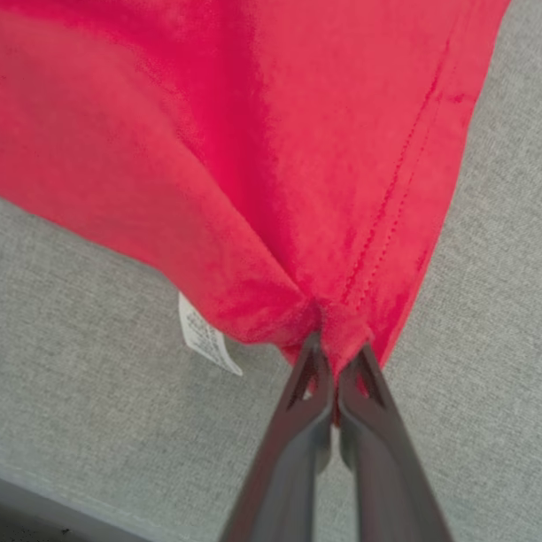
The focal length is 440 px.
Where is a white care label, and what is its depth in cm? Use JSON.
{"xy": [201, 334], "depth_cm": 15.7}
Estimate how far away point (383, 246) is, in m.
0.158
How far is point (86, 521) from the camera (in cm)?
17.3
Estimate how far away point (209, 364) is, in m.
0.161
